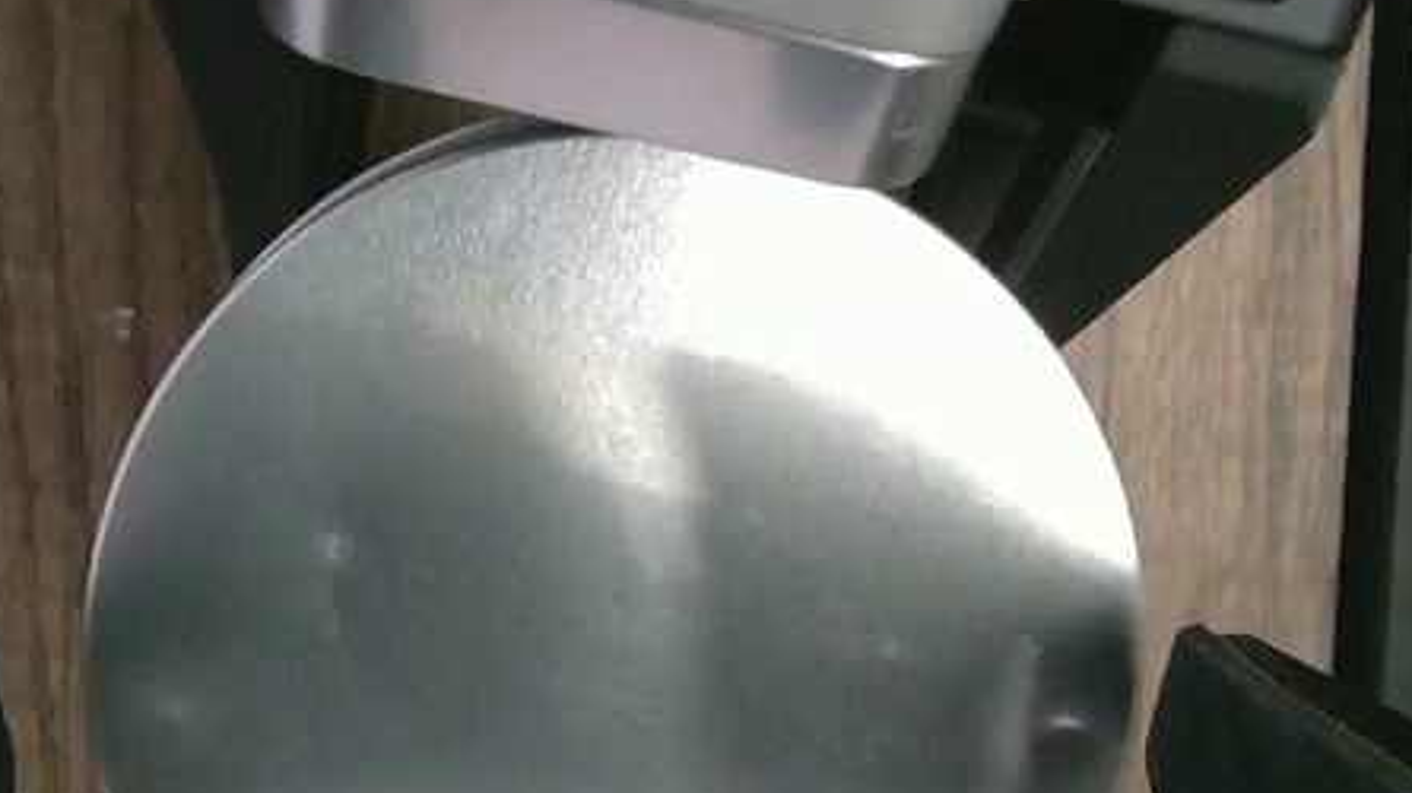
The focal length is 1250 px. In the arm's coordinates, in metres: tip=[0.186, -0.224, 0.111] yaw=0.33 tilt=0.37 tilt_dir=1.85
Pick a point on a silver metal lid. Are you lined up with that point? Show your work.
Silver metal lid: pixel (613, 588)
Going straight down, the gripper lands at: (582, 714)
Offset right in the picture ≈ 0.002 m
Offset up in the picture ≈ 0.010 m
Picture right, in the arm's axes = (cos(yaw), sin(yaw)) = (cos(0.33), sin(0.33)) = (0.946, 0.324)
Picture up, in the arm's axes = (-sin(yaw), cos(yaw)) = (-0.324, 0.946)
Move = offset right * picture right + offset up * picture up = 0.002 * (0.946, 0.324) + 0.010 * (-0.324, 0.946) = (-0.001, 0.010) m
New position = tip + move = (0.186, -0.224) + (-0.001, 0.010) = (0.185, -0.214) m
Distance to move = sqrt((-0.001)^2 + 0.010^2) = 0.010 m
Lined up (within 0.02 m)? 0.010 < 0.02, so yes
